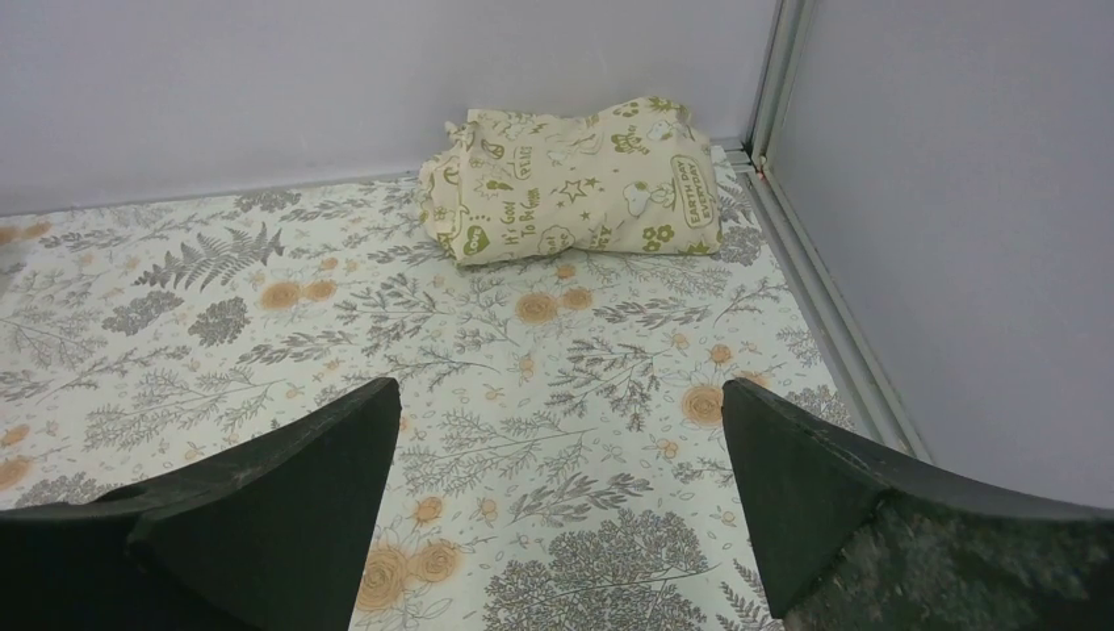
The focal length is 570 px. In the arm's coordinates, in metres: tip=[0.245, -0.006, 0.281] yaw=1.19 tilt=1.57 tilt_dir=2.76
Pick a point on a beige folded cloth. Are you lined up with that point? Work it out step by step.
Beige folded cloth: pixel (578, 178)
Spot straight below the gripper: (587, 628)
Error right in the image ≈ 0.002 m
Error up in the image ≈ 0.376 m
Image right, in the arm's axes = (cos(yaw), sin(yaw)) = (cos(1.19), sin(1.19)) = (0.372, 0.928)
Image up, in the arm's axes = (-sin(yaw), cos(yaw)) = (-0.928, 0.372)
Move = error right · image right + error up · image up = 0.002 · (0.372, 0.928) + 0.376 · (-0.928, 0.372) = (-0.348, 0.142) m
New position = tip + move = (0.245, -0.006) + (-0.348, 0.142) = (-0.103, 0.136) m
Length of the move = √((-0.348)² + 0.142²) = 0.376 m
Lined up (within 0.02 m)? 0.376 ≥ 0.02, so no
